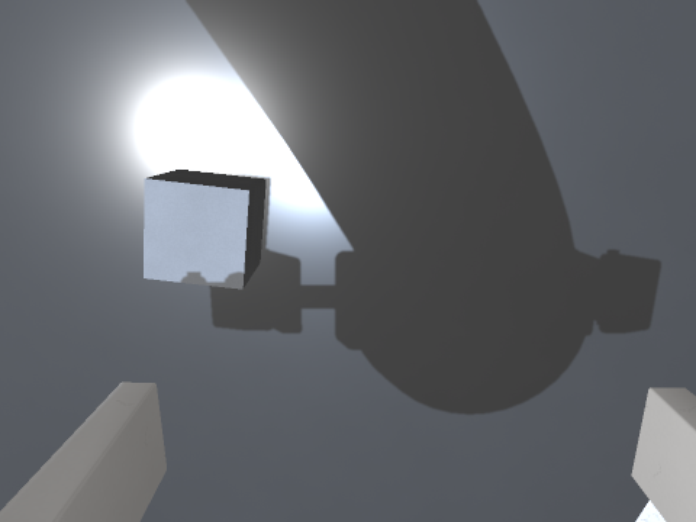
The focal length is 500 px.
> What's the distance to the cube seen at <203, 228> from the camera position? Measure in cm. Roughly is fine. Tell me briefly.
Its depth is about 18 centimeters.
> What distance separates the point at <553, 216> from the camera? Measure in cm. Roughly is fine. Tell me briefly.
Depth: 21 centimeters.
> Report the depth value at the point at <686, 360>. Measure in cm. Roughly is fine. Tell me briefly.
The point at <686, 360> sits about 23 centimeters away.
